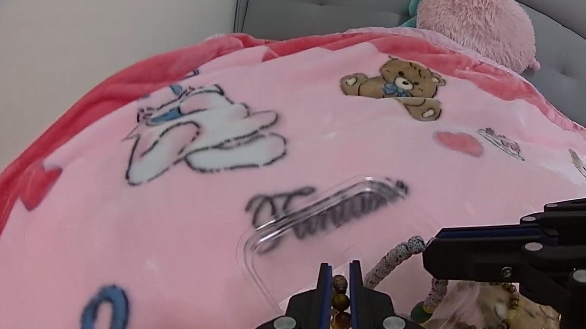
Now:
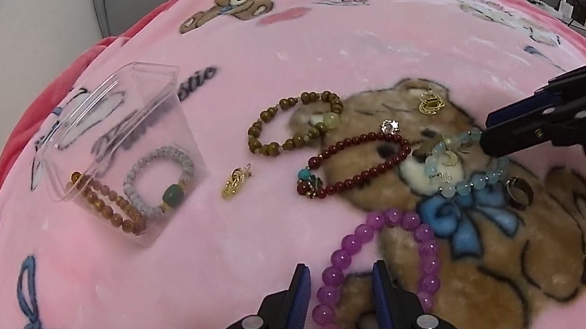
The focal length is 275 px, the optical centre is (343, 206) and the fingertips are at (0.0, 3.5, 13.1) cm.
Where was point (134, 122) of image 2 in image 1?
[312, 206]
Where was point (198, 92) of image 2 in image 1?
[390, 210]
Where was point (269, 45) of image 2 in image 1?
[458, 186]
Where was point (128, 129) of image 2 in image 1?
[304, 212]
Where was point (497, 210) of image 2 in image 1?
out of view
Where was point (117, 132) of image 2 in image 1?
[287, 207]
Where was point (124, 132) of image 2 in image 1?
[297, 213]
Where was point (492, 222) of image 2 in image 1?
out of view
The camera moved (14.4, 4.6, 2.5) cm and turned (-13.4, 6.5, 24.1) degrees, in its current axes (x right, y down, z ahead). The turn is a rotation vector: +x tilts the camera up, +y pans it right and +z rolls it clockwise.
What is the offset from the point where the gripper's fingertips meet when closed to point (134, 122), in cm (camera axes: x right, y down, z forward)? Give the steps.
Same point in image 1: (312, 206)
Lens distortion: too large to triangulate
Estimated depth ≈ 20.2 cm
Right of the camera ≈ -20.6 cm
Down from the camera ≈ -8.3 cm
From the fingertips = (right, down, depth) - fingertips = (-20.6, -8.3, 20.2) - (0.0, 3.5, 13.1) = (-20.6, -11.8, 7.1) cm
If I closed now, would that point be between the fingertips? no
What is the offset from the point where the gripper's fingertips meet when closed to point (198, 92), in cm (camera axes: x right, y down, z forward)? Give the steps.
Same point in image 1: (390, 210)
Lens distortion: too large to triangulate
Estimated depth ≈ 22.2 cm
Right of the camera ≈ -14.1 cm
Down from the camera ≈ -11.1 cm
From the fingertips = (right, down, depth) - fingertips = (-14.1, -11.1, 22.2) - (0.0, 3.5, 13.1) = (-14.1, -14.6, 9.1) cm
If I closed now, would that point be between the fingertips? no
